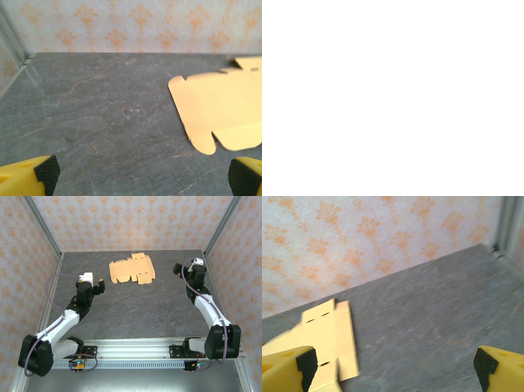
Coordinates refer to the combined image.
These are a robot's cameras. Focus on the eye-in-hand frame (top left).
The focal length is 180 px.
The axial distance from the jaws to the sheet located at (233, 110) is 0.225 m.
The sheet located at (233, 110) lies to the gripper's right.
